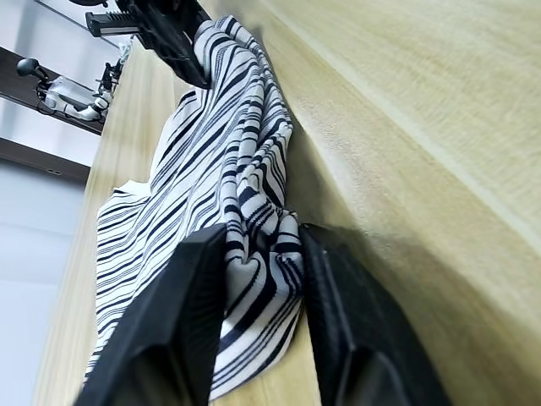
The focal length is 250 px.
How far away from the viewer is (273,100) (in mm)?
142

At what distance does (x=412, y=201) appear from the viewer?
0.07 metres

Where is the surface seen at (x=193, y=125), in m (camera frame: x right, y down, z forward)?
(-0.066, -0.076, 0.212)

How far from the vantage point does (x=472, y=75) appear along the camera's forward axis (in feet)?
0.23

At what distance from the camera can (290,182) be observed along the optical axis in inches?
4.55

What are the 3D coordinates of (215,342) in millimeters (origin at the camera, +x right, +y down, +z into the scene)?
(-17, 36, 73)

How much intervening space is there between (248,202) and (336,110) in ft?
0.18

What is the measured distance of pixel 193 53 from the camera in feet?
0.68

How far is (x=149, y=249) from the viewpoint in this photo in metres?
0.21

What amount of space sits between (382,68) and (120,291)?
0.826 ft

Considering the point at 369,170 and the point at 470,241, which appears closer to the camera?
the point at 470,241

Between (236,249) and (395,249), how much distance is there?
0.05 metres

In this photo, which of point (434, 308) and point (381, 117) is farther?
point (381, 117)

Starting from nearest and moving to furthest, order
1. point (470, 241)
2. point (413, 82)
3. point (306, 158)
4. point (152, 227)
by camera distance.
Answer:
point (470, 241) < point (413, 82) < point (306, 158) < point (152, 227)

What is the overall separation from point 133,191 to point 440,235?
0.32 m

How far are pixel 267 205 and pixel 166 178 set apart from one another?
0.534 ft

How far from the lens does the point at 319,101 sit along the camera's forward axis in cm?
11.9

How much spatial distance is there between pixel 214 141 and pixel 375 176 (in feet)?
0.40

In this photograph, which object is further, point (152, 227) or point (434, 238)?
point (152, 227)

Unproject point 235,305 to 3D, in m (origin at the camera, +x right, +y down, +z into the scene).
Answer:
(-0.013, 0.029, 0.084)

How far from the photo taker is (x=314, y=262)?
0.08 meters

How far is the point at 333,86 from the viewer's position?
11.4 centimetres

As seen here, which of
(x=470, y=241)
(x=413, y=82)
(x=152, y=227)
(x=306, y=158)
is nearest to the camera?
(x=470, y=241)
